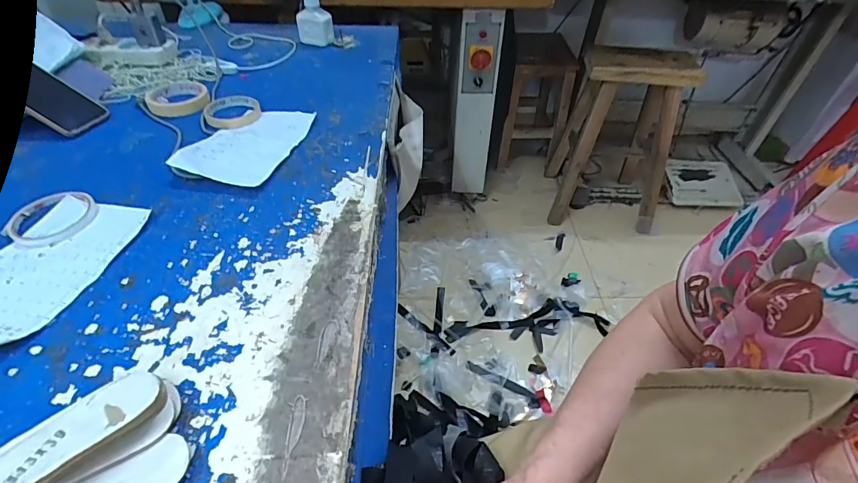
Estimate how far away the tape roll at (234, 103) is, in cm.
68.8
